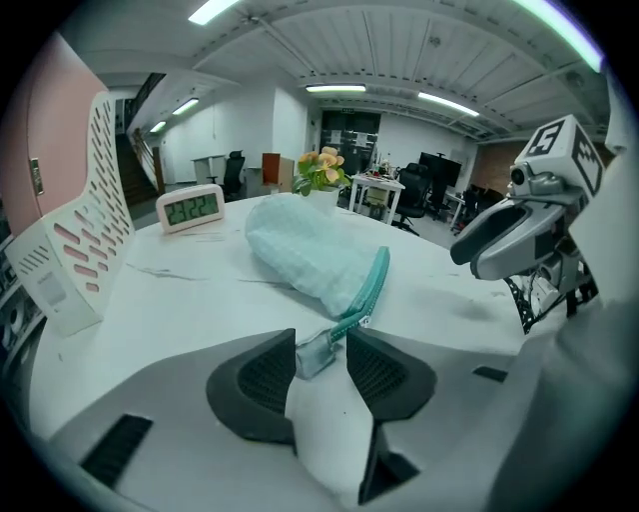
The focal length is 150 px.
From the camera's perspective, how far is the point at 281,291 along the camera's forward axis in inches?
5.83

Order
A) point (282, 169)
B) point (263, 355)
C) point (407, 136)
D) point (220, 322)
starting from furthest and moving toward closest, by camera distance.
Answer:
point (407, 136) → point (282, 169) → point (220, 322) → point (263, 355)

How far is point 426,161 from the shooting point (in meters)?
2.958

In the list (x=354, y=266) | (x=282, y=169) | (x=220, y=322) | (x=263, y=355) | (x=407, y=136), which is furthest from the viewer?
(x=407, y=136)

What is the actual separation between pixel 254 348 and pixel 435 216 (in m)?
4.360

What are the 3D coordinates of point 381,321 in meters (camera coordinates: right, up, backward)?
(0.057, -0.061, -0.127)

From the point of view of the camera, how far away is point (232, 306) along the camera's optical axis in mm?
126

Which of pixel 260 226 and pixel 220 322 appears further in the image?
pixel 260 226

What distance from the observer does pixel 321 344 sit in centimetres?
9.4

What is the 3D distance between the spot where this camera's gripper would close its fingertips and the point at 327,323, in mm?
14

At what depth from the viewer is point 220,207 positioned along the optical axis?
0.915 ft

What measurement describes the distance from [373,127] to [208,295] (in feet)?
17.304

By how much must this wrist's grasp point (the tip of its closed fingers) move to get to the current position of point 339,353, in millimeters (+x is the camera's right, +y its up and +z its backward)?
(7, -20, 9)

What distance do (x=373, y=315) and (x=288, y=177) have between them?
3.611m

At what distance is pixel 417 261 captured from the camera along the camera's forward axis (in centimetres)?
22.0

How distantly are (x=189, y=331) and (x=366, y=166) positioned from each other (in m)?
2.386

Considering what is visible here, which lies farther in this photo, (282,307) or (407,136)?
(407,136)

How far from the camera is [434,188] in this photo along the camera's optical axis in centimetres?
307.0

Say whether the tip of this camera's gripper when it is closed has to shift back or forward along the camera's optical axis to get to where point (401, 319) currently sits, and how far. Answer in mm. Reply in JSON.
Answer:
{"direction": "forward", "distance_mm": 19}

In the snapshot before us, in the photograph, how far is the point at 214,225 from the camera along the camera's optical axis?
26.4cm

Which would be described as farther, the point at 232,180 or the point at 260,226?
the point at 232,180

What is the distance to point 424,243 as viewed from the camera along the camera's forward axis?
0.284 meters

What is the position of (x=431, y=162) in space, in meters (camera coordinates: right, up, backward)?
(2.782, 2.328, -2.902)

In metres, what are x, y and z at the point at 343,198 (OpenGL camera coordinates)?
(0.458, 1.113, -2.812)

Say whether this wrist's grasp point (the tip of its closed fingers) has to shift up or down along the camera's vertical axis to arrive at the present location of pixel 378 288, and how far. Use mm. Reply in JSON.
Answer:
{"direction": "up", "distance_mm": 20}

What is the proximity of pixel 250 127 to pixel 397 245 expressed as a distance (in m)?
3.680

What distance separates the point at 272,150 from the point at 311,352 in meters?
3.383
